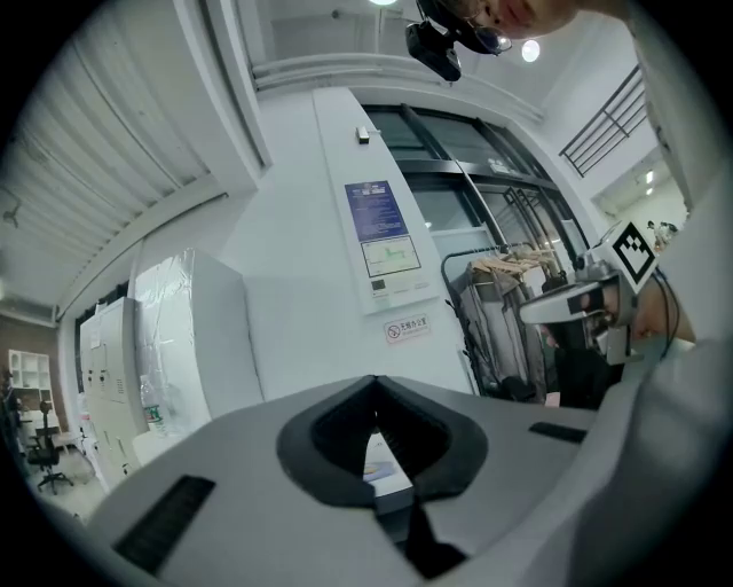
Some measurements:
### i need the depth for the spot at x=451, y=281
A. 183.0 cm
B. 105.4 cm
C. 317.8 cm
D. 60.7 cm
B

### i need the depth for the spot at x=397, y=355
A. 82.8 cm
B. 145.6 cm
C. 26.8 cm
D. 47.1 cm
A

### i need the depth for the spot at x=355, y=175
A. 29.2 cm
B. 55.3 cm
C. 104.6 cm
C

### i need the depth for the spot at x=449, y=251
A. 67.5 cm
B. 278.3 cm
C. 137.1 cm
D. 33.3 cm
C

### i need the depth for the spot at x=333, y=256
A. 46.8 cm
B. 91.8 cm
B

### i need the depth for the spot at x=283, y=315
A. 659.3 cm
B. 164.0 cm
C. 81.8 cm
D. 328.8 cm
C

